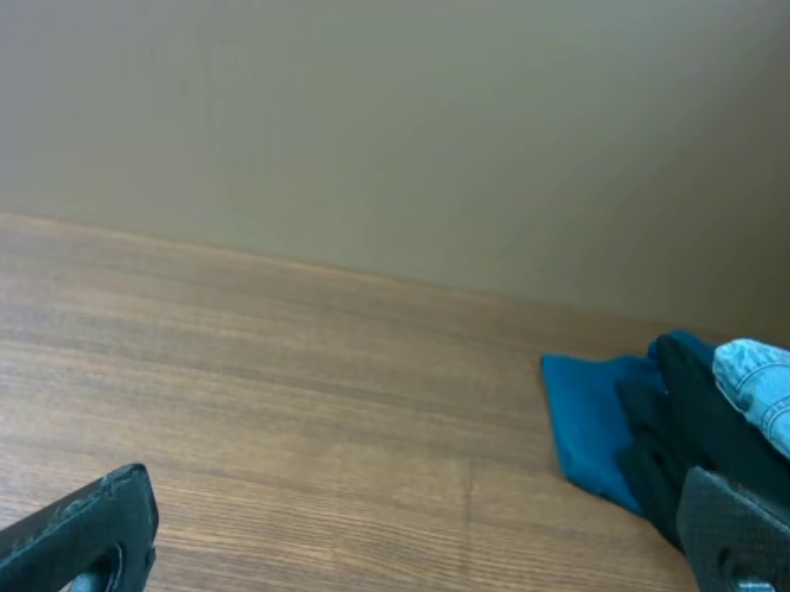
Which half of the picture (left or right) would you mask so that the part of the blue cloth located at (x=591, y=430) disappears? right
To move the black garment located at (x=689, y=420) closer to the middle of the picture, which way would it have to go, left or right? left
